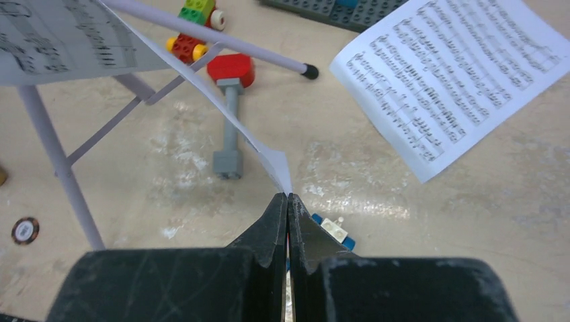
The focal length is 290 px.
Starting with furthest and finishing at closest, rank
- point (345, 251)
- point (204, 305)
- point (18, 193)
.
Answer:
point (18, 193) → point (345, 251) → point (204, 305)

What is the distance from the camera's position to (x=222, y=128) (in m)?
0.42

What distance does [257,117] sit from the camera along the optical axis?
421mm

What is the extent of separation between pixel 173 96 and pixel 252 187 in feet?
0.63

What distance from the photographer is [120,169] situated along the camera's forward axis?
42.3cm

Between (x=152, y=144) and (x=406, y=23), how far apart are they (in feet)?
1.31

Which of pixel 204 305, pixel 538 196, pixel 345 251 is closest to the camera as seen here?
pixel 204 305

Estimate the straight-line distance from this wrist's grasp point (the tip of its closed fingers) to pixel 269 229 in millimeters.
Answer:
54

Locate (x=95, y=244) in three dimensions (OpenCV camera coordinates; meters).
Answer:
(-0.240, 0.098, 0.356)

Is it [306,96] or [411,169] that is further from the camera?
[306,96]

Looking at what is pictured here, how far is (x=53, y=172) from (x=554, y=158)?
0.69 m

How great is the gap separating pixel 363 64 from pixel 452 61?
11.9 cm

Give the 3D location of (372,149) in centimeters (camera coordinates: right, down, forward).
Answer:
(11.1, -2.1, 39.3)

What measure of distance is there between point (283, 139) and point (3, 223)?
42.6 centimetres

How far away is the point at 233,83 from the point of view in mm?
402

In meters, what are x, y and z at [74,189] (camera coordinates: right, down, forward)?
(-0.228, 0.026, 0.304)

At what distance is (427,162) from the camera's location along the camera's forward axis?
1.227 ft

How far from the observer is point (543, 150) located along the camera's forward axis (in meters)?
0.37

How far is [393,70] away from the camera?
0.39 m

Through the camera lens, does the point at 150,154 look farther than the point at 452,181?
Yes

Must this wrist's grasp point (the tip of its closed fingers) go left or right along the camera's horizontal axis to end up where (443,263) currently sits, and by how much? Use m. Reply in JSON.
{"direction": "right", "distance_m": 0.019}

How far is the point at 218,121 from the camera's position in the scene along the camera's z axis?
0.43 meters

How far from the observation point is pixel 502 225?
1.161 feet

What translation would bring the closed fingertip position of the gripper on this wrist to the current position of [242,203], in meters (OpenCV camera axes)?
(-0.062, 0.026, 0.245)

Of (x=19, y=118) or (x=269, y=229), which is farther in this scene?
(x=19, y=118)

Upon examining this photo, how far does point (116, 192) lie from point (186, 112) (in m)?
0.15

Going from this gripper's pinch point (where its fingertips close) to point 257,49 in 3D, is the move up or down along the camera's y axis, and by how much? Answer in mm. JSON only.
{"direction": "up", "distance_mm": 163}
